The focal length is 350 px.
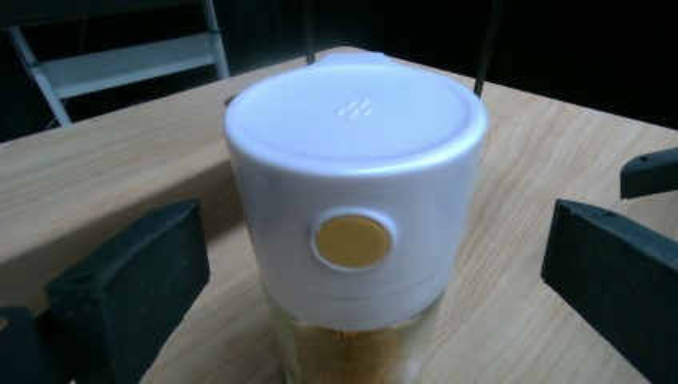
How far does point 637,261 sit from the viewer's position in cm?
6.7

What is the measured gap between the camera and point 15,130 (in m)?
1.220

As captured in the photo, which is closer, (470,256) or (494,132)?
(470,256)

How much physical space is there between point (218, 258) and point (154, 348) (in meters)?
0.192

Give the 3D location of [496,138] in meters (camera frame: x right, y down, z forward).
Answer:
(0.174, -0.060, 0.383)

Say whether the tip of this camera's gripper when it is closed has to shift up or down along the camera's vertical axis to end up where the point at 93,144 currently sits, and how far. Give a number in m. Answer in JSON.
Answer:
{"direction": "up", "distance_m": 0.050}

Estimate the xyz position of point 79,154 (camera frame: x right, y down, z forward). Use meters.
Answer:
(-0.219, -0.032, 0.290)

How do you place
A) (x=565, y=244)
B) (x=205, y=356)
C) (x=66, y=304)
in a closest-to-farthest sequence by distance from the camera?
(x=66, y=304) → (x=565, y=244) → (x=205, y=356)

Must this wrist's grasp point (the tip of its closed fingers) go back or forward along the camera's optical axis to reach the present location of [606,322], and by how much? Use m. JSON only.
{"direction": "back", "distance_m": 0.039}

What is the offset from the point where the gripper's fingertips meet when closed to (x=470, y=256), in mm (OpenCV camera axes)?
(87, 39, 140)

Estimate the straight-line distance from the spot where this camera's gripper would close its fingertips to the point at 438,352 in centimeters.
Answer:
12.9

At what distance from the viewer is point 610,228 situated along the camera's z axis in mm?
73

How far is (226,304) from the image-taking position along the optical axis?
0.225 metres

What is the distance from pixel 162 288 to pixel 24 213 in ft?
0.759

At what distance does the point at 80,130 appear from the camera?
12.88 inches

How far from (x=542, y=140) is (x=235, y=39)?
1224mm

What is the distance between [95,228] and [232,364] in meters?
0.125

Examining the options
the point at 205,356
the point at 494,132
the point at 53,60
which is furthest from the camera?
the point at 53,60

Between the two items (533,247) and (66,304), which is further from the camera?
(533,247)

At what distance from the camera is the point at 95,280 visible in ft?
0.187

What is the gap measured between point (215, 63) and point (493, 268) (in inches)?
52.03

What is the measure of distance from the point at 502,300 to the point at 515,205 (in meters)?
0.102

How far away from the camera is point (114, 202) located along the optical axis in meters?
0.237

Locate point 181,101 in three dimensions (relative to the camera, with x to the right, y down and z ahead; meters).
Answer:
(-0.179, -0.103, 0.392)

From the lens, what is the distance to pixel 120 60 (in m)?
1.173

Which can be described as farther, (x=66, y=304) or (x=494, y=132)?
(x=494, y=132)

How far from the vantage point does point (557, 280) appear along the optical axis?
87 millimetres
